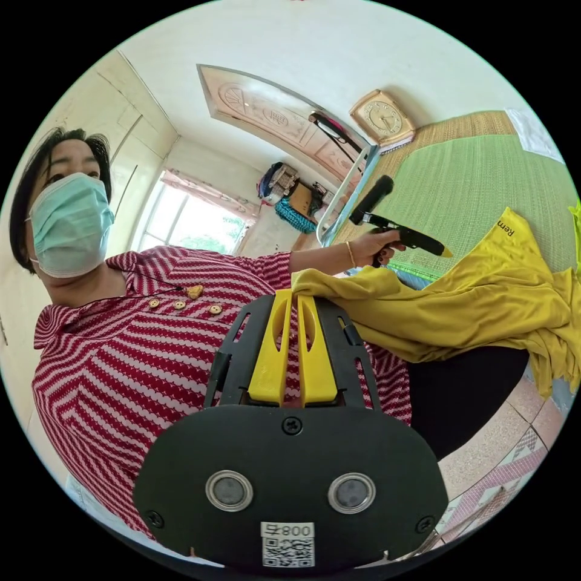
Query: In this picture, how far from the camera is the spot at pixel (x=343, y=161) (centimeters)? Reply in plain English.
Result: The distance between the lens and the spot at pixel (x=343, y=161) is 160 cm.
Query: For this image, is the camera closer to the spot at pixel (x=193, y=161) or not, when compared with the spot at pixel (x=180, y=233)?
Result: Yes.
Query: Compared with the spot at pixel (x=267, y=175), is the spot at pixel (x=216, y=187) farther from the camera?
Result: Yes.
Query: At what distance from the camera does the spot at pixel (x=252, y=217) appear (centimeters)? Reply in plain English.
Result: The distance from the camera to the spot at pixel (x=252, y=217) comes out to 329 cm.
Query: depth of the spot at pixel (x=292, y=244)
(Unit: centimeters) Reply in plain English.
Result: In this image, the depth of the spot at pixel (x=292, y=244) is roughly 369 cm.
